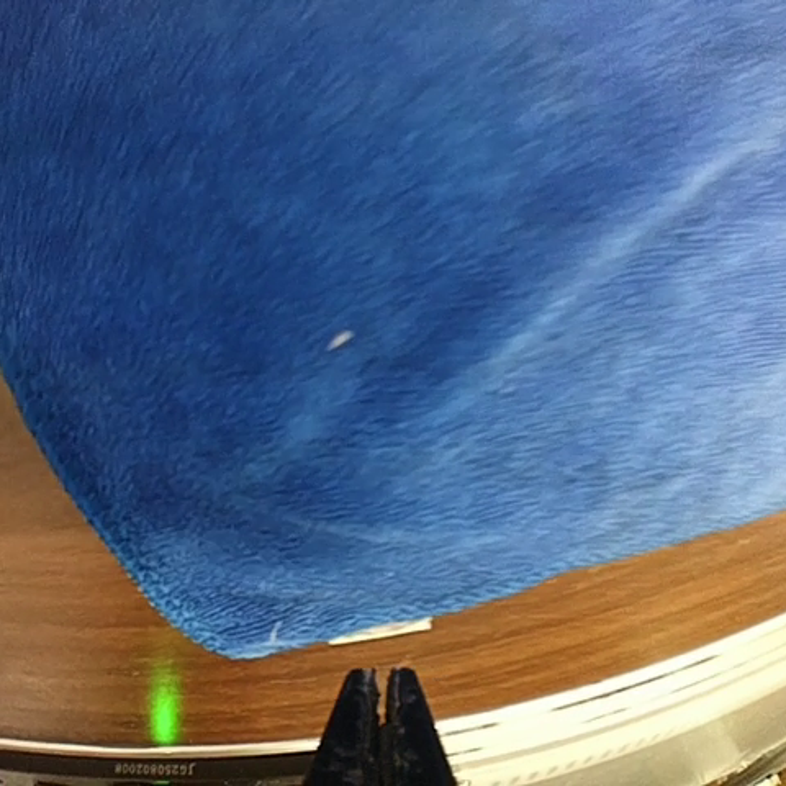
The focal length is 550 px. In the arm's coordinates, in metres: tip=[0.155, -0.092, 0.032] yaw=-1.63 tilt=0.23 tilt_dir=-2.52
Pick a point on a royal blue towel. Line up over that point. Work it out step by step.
Royal blue towel: pixel (395, 310)
Spot straight below the gripper: (361, 578)
Offset right in the image ≈ 0.006 m
Offset up in the image ≈ 0.062 m
Image right, in the arm's axes = (cos(yaw), sin(yaw)) = (cos(-1.63), sin(-1.63)) = (-0.059, -0.998)
Image up, in the arm's axes = (-sin(yaw), cos(yaw)) = (0.998, -0.059)
Move = offset right * image right + offset up * image up = 0.006 * (-0.059, -0.998) + 0.062 * (0.998, -0.059) = (0.062, -0.010) m
Target = tip + move = (0.155, -0.092) + (0.062, -0.010) = (0.217, -0.102) m
Length of the move = sqrt(0.062^2 + (-0.010)^2) = 0.063 m
Already lined up (within 0.02 m)? 0.063 >= 0.02, so no
